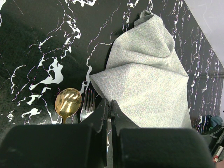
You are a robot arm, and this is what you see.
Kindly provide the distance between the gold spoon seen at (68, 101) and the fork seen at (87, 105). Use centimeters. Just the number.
4.8

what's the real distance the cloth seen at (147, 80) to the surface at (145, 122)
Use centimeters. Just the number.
10.2

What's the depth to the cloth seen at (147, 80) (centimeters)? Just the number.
31.0

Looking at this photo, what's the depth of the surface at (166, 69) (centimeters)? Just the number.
36.6

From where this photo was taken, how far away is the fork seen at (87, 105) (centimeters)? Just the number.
23.8

